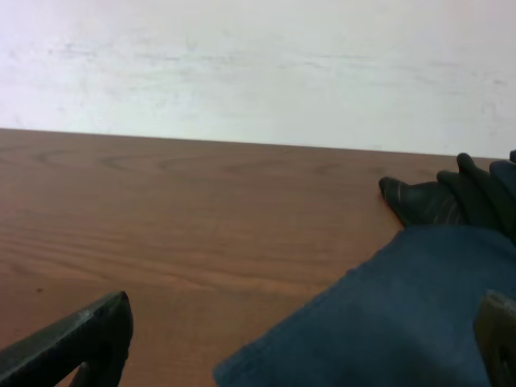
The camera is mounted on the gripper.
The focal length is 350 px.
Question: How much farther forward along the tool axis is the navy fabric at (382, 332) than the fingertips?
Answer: 13.6 cm

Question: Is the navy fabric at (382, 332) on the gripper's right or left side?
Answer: right

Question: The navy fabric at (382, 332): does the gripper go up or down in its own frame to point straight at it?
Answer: down

